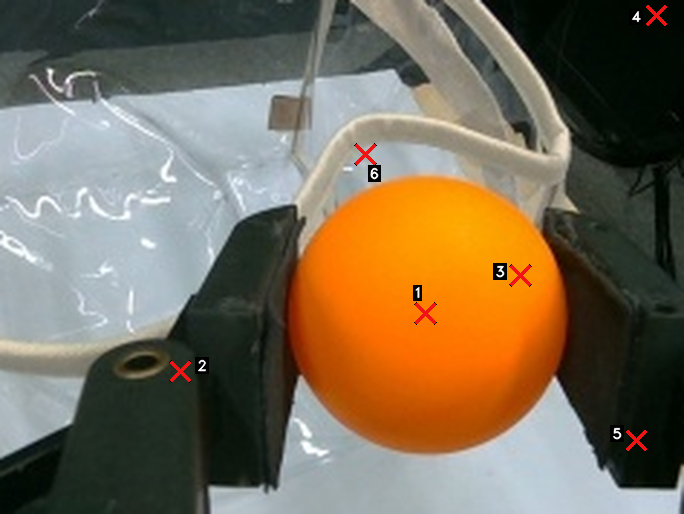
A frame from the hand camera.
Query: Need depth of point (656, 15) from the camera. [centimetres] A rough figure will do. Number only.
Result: 133
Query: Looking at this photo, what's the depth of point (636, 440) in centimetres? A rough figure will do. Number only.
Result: 8
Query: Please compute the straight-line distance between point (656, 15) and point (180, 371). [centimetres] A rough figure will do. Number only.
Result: 155
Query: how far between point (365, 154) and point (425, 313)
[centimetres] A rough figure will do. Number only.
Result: 39
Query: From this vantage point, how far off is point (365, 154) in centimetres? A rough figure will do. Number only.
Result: 46
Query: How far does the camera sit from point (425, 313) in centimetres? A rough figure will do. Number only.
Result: 8
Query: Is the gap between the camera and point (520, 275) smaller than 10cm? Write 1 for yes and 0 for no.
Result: 1
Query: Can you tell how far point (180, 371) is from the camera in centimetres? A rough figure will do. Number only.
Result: 7
